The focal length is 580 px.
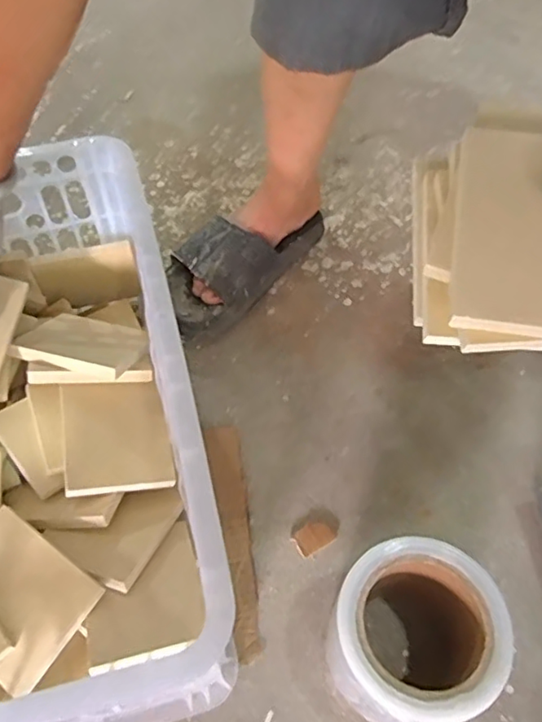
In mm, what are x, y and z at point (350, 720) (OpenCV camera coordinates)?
(60, 271, 445)

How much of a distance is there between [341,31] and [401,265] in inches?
12.04

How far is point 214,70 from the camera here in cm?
94.5

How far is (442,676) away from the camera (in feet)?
1.488

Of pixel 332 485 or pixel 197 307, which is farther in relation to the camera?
pixel 197 307

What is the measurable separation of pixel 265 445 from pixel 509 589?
0.786 ft

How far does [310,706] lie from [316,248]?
482 millimetres

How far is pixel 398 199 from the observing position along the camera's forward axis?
30.07 inches

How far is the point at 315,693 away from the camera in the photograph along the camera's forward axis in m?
0.453

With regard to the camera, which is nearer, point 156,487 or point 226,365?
point 156,487

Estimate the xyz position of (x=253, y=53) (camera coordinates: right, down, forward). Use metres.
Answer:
(-0.028, -0.511, 0.958)

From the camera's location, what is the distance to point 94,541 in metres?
0.424

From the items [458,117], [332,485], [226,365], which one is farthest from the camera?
[458,117]

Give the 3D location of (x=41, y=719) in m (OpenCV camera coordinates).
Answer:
(-0.104, 0.163, 0.265)

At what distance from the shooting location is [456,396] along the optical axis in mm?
602

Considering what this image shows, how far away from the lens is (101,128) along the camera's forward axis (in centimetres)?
87.5

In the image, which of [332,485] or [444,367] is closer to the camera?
[332,485]

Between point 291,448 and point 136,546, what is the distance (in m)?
0.189

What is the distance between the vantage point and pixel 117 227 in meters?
0.579

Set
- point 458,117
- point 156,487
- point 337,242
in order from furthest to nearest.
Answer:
point 458,117 > point 337,242 > point 156,487

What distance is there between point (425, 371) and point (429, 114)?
1.527 ft

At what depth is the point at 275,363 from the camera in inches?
24.35

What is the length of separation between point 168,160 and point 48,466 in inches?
20.72
